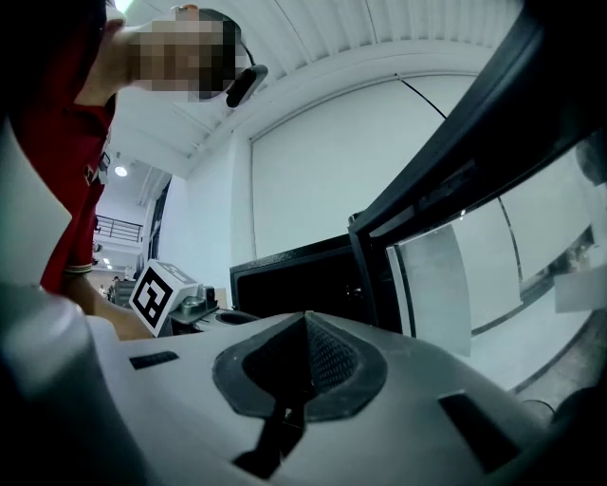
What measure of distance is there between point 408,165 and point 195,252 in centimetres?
166.7

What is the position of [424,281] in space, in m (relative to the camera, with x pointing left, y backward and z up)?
(-0.120, -0.116, -0.040)

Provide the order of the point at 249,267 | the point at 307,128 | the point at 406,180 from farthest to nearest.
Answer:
1. the point at 307,128
2. the point at 249,267
3. the point at 406,180

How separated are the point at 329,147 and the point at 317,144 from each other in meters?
0.13

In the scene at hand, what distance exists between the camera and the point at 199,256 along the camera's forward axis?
3.941 feet

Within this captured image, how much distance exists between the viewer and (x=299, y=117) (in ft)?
4.07

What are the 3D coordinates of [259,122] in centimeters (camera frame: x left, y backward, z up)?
(52.1, -134.5, 137.9)

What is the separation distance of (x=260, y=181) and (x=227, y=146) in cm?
71.0

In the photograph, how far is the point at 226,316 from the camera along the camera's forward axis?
17.9cm

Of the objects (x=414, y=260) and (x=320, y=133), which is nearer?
(x=414, y=260)

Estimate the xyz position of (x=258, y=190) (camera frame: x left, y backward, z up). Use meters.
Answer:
(0.432, -1.276, 0.484)

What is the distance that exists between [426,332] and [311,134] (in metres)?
1.48

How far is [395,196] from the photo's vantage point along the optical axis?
101mm

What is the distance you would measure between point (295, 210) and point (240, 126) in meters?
1.35

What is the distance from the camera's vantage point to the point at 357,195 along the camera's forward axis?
0.88 m

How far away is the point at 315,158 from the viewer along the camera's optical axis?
105.8 cm

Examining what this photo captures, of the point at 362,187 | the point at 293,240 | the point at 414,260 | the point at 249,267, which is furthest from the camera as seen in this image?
the point at 293,240

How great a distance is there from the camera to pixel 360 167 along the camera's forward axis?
2.917ft

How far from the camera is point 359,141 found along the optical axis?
3.011 feet

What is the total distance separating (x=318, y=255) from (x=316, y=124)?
1.41 meters

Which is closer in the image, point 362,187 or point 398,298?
point 398,298

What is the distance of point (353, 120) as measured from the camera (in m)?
0.97
